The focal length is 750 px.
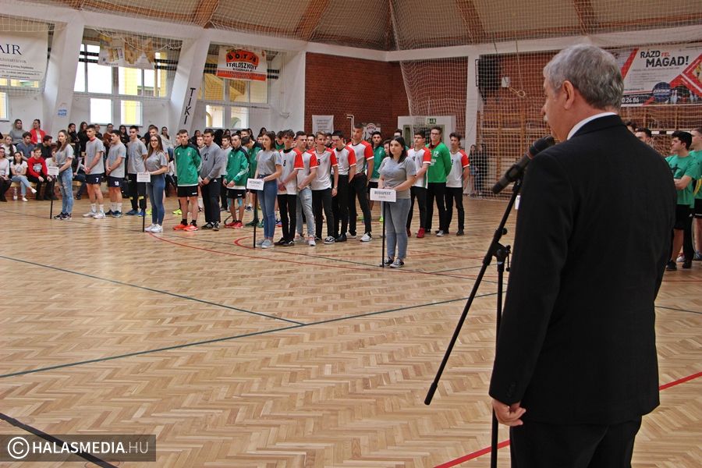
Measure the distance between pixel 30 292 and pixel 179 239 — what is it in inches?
190

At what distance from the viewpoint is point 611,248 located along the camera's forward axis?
1956 mm

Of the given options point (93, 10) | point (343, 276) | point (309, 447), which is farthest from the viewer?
point (93, 10)

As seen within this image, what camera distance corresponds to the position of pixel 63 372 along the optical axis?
16.6ft

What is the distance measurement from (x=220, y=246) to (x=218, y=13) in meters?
13.0

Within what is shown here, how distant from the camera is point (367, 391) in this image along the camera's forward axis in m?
4.80

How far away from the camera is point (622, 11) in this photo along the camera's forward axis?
68.5ft

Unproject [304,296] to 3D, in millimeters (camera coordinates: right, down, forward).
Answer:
(-492, 657, 7914)

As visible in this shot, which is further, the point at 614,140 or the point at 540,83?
the point at 540,83

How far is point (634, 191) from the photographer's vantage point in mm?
1970

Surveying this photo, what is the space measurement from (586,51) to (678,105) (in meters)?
20.6

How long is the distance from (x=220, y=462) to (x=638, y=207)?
8.10 feet

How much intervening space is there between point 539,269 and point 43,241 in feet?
37.6

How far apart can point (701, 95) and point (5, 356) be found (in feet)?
64.4

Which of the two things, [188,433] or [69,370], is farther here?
[69,370]

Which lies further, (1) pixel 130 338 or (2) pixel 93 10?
(2) pixel 93 10

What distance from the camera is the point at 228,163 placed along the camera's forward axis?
14.1 meters

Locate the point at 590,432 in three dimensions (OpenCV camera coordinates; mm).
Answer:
(643, 534, 2008)

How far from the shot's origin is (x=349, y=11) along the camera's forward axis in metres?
24.9

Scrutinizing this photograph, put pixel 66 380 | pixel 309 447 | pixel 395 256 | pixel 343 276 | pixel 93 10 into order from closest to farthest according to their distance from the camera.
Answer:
1. pixel 309 447
2. pixel 66 380
3. pixel 343 276
4. pixel 395 256
5. pixel 93 10

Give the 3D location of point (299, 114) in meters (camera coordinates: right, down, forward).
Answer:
(-1.76, -4.12, 25.67)

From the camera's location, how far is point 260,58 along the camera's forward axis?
82.9 ft

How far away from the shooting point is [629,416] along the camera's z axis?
2008mm
